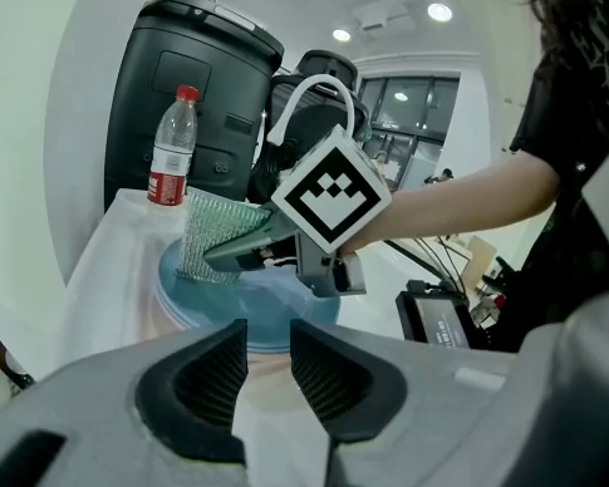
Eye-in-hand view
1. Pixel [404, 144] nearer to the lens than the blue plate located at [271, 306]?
Nope.
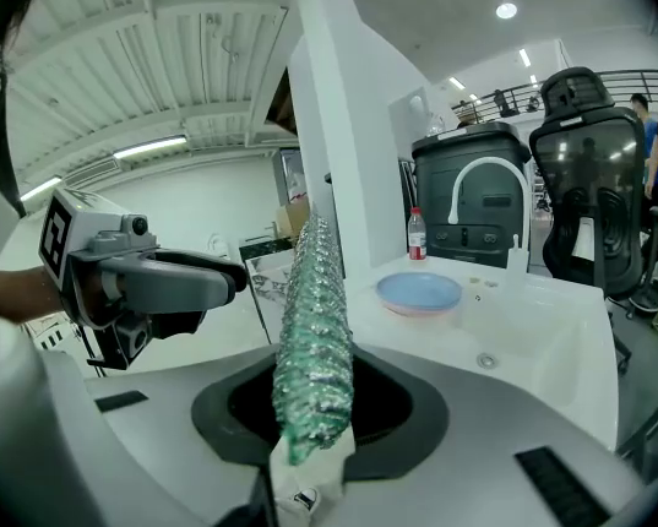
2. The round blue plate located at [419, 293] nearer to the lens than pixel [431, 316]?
Nope.
